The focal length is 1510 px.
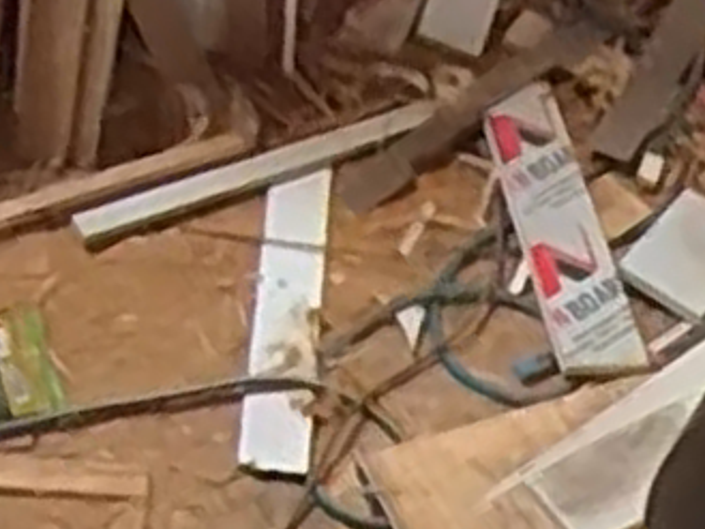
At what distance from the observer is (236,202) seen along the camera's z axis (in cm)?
192.5

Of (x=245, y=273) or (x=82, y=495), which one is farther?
(x=245, y=273)

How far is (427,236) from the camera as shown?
196.3 cm

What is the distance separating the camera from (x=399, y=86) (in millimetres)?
2161

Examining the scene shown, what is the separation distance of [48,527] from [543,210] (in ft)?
2.61

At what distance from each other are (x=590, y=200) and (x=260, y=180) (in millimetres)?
438

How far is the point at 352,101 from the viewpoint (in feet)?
7.09

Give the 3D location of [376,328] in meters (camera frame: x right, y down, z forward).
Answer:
(0.029, 0.079, 1.875)

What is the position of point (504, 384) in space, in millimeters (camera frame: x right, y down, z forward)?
(184, 146, 1847)

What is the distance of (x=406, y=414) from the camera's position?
1.82 meters

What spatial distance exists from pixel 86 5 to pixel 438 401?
735 mm

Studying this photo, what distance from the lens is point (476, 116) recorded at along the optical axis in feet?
7.05

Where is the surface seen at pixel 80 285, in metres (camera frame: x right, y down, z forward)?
(-0.337, 0.027, 1.866)

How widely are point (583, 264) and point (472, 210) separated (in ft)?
0.55

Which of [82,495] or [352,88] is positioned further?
[352,88]

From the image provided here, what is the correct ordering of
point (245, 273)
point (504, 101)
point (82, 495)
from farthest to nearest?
point (504, 101)
point (245, 273)
point (82, 495)

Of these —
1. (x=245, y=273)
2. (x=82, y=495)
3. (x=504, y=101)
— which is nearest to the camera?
(x=82, y=495)

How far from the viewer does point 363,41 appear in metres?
2.20

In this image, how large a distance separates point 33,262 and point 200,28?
18.21 inches

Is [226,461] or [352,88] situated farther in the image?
[352,88]

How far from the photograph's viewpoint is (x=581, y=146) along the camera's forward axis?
85.03 inches

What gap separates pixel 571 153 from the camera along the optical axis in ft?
6.76

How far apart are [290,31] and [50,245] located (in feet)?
1.66
